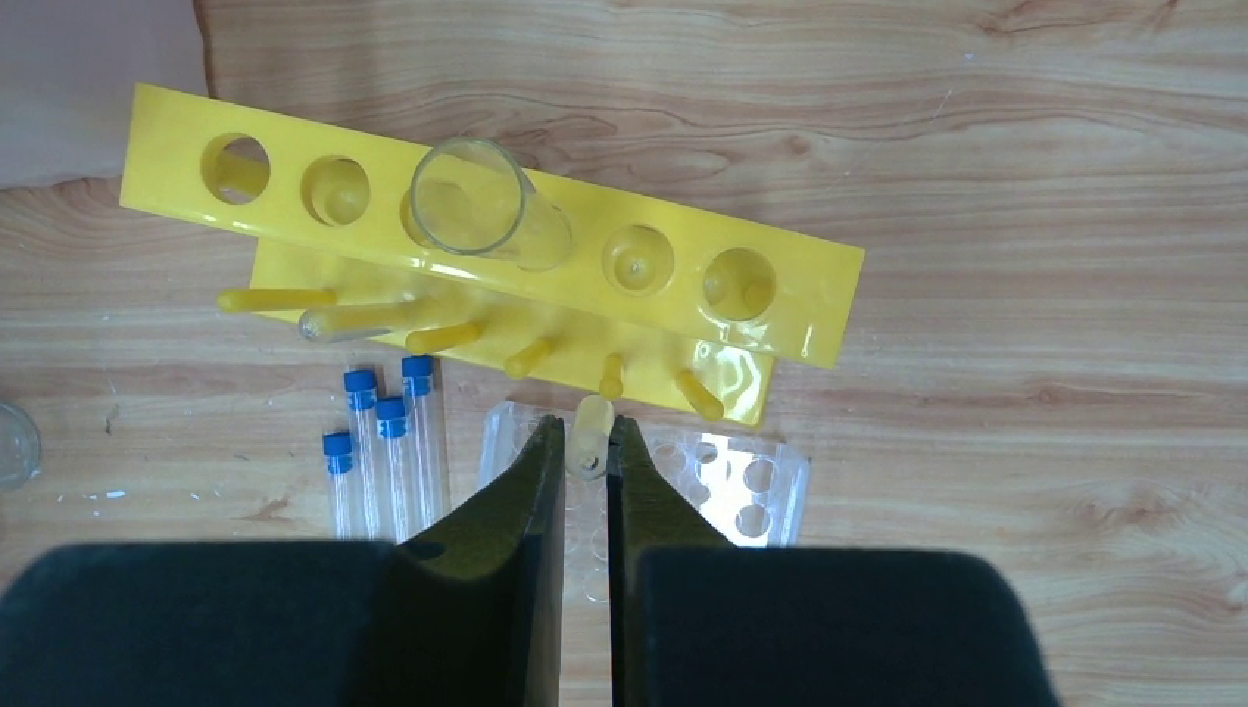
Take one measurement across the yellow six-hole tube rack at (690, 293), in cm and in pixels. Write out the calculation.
Physical size ≈ 22.6 cm
Opposite edges: (122, 182), (840, 345)
Size in the image = √((840 − 122)² + (345 − 182)²) = 736 px
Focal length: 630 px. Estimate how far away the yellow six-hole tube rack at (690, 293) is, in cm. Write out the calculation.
Distance = focal length × physical size / size in the image = 630 × 22.6 / 736 = 19.3 cm
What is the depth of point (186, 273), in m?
0.287
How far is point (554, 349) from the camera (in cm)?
27.4
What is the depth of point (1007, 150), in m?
0.275
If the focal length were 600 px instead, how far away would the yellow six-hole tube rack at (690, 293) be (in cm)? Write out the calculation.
Distance = focal length × physical size / size in the image = 600 × 22.6 / 736 = 18.4 cm
